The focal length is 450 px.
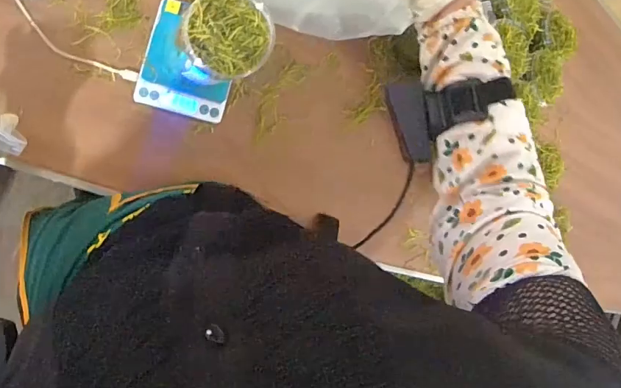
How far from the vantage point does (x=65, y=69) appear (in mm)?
436

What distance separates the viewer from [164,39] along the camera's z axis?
1.511 ft

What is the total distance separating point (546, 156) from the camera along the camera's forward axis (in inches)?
23.26

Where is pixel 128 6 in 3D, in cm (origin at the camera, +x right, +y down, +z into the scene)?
(-20.2, -21.5, 45.5)

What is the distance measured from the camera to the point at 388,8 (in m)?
0.48

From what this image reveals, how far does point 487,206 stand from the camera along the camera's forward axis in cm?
34.2

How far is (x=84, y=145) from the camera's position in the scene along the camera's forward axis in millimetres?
461

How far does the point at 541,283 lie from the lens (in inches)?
9.80

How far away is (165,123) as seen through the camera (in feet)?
1.62

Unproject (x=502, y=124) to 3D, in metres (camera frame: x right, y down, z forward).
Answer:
(0.158, -0.052, 0.342)

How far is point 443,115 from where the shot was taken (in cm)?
37.1
